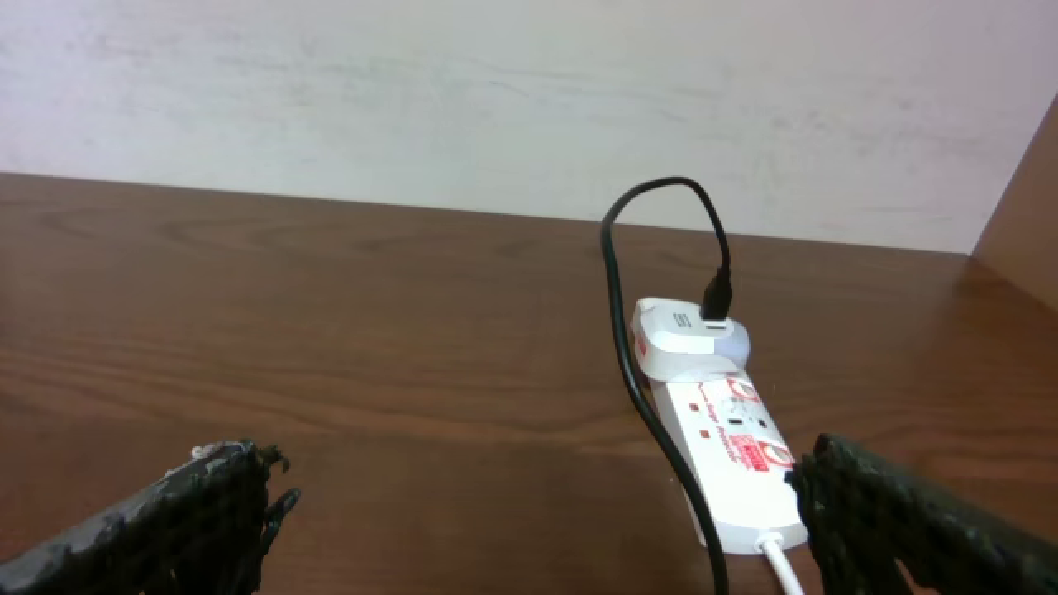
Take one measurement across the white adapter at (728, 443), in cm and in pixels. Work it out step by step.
Actual size ≈ 15.3 cm
Endpoints: (675, 301), (764, 541)
Size in the image = √((764 − 675)² + (541 − 301)²) = 256 px
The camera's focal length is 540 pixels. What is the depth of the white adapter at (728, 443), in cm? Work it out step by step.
Distance from the camera = focal length × actual size ÷ size in the image = 540 × 15.3 ÷ 256 = 32.3 cm
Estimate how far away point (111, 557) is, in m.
0.062
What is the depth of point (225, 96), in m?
0.555
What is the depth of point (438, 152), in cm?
58.8
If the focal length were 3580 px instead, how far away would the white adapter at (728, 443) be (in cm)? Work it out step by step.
Distance from the camera = focal length × actual size ÷ size in the image = 3580 × 15.3 ÷ 256 = 214.0 cm
